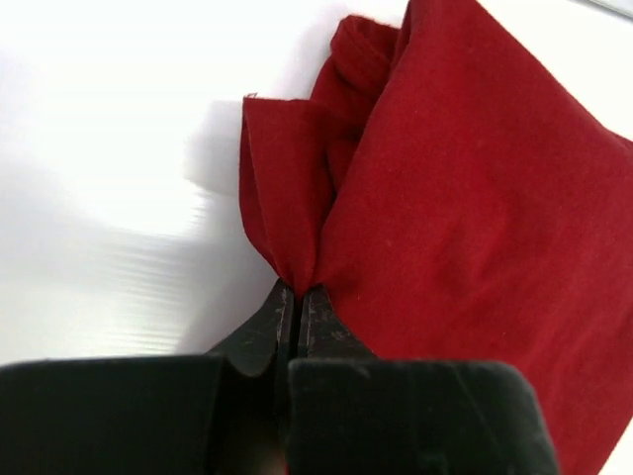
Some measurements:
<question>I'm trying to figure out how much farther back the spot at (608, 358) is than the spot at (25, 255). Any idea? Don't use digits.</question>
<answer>Five centimetres</answer>
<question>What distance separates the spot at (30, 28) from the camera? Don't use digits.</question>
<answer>Sixteen centimetres</answer>
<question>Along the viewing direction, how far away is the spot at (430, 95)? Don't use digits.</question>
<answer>Fifteen centimetres</answer>
